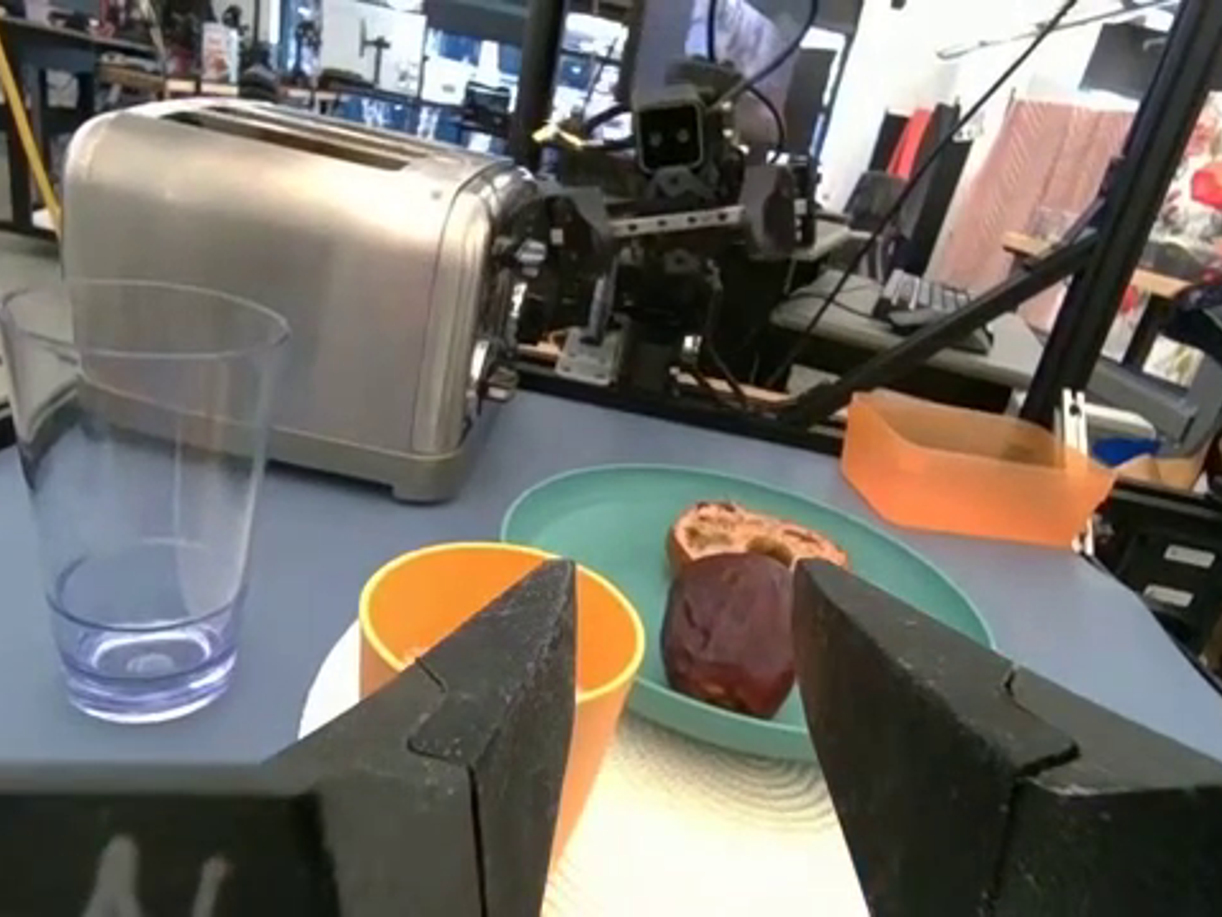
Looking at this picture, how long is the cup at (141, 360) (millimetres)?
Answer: 161 millimeters.
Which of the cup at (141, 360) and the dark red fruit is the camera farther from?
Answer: The dark red fruit.
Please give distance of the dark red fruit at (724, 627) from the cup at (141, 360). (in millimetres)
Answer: 233 millimeters.
